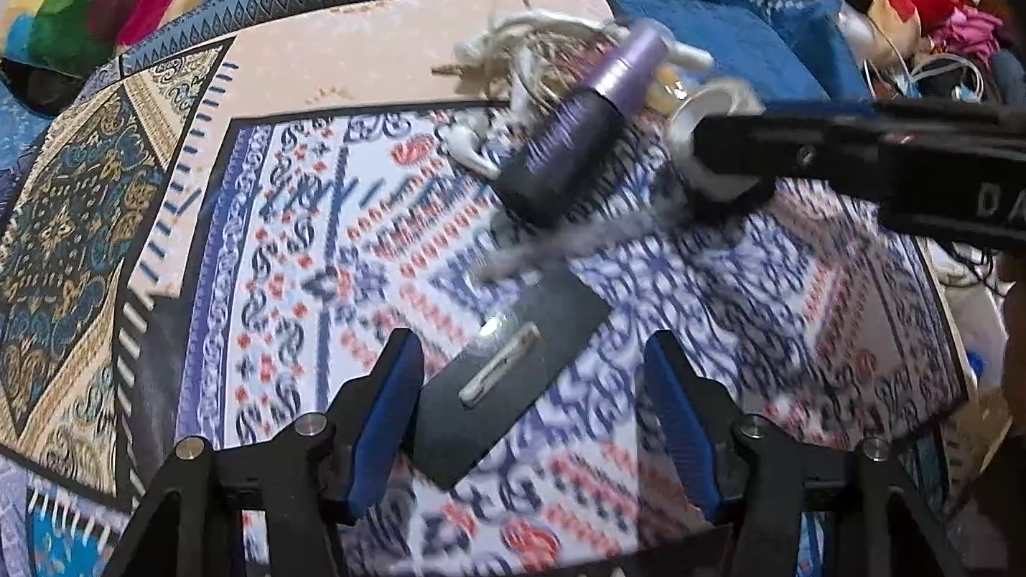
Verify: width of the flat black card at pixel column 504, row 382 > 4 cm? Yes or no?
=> No.
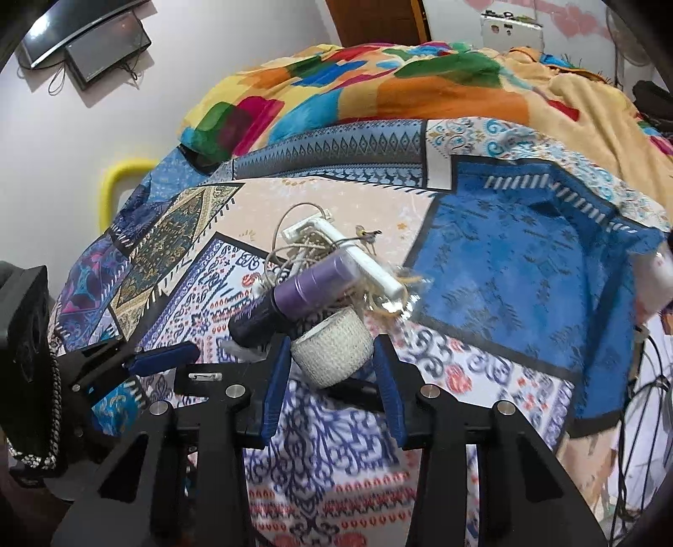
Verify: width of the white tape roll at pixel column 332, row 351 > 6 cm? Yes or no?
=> No.
